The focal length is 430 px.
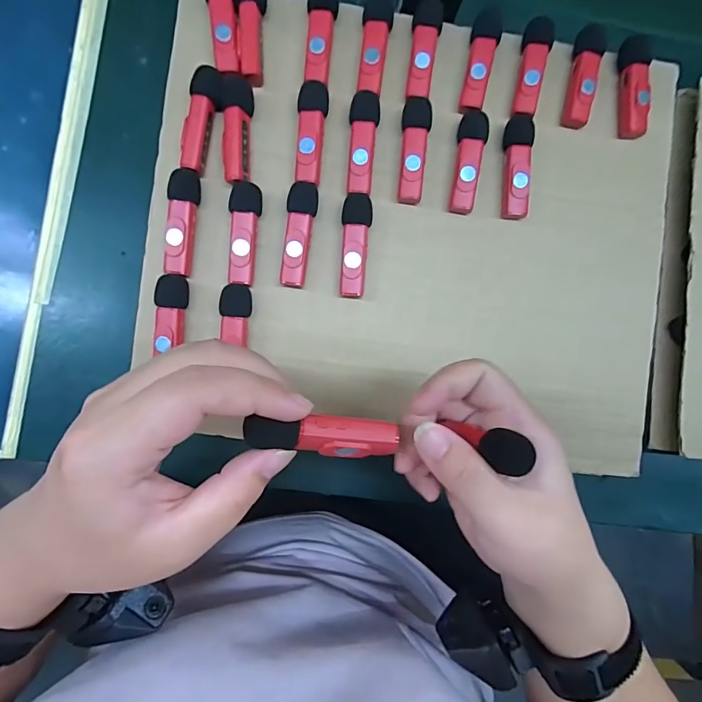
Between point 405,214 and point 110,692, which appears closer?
point 110,692

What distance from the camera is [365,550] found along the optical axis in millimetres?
380

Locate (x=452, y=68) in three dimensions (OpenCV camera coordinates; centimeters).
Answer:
(7.0, -19.3, 29.7)

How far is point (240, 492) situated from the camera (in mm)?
165

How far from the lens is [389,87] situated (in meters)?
0.292

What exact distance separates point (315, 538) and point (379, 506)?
104mm

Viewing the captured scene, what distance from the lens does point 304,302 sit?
29.1 cm

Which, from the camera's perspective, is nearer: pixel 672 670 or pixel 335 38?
pixel 335 38

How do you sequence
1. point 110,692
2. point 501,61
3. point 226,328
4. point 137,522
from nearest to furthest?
1. point 137,522
2. point 110,692
3. point 226,328
4. point 501,61

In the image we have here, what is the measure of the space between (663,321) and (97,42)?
1.588ft

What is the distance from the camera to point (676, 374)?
33.6cm

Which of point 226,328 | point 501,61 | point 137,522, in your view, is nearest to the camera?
point 137,522

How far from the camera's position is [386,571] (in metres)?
0.363

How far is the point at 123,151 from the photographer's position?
324 mm

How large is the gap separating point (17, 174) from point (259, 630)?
0.351 m

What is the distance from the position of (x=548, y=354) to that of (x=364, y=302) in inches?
5.27

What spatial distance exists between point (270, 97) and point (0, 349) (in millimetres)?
262

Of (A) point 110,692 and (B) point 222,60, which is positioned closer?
(A) point 110,692

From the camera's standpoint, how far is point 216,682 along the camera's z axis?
0.209 m

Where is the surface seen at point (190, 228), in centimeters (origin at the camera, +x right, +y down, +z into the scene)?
(-10.0, -7.7, 27.2)

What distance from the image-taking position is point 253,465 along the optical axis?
0.550ft

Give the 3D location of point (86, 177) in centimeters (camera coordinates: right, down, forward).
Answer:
(-19.6, -12.9, 32.2)

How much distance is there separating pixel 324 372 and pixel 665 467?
29.2 cm
